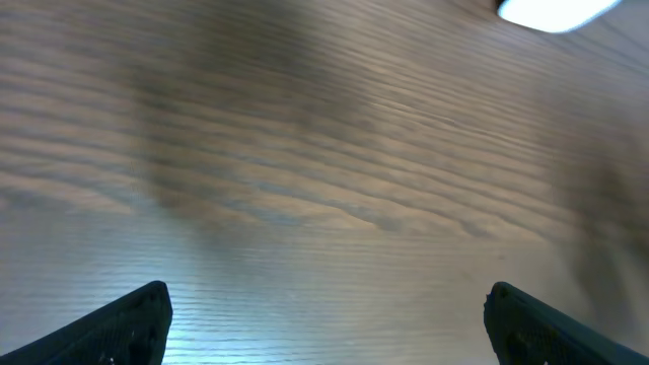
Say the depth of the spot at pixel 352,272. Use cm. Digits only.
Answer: 24.1
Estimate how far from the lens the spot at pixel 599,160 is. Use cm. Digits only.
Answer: 34.9
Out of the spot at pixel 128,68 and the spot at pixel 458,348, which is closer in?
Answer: spot at pixel 128,68
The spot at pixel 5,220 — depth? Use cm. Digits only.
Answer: 17.1
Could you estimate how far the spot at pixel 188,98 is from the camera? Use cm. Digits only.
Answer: 20.4
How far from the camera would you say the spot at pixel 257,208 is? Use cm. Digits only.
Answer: 21.8
